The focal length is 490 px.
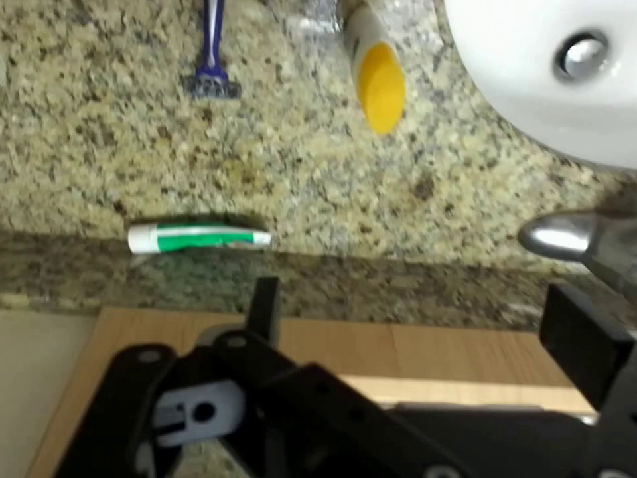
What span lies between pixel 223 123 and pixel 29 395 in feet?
0.744

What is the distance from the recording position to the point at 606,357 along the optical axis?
0.412ft

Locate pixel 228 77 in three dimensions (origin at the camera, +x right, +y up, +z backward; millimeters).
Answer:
(-61, 110, -333)

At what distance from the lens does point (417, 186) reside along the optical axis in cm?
40.3

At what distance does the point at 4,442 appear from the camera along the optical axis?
0.295m

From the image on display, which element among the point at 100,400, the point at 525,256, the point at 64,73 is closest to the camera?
the point at 100,400

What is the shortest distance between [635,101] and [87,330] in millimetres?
513

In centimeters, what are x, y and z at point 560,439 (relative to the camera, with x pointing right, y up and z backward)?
(4.4, -3.6, -8.7)

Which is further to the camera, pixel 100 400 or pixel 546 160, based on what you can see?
pixel 546 160

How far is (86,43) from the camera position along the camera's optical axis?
0.330 metres

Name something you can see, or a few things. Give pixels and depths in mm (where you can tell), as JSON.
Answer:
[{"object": "green-and-white tube", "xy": [200, 238], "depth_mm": 408}, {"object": "bottle", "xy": [381, 89]}]

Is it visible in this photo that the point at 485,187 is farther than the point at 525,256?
No

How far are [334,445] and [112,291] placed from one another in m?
0.342

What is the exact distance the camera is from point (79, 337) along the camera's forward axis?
0.358 meters

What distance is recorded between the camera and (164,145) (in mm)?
377

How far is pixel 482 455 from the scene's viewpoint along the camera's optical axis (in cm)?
8.4

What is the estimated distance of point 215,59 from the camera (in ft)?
1.045

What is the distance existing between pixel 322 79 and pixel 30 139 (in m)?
0.226
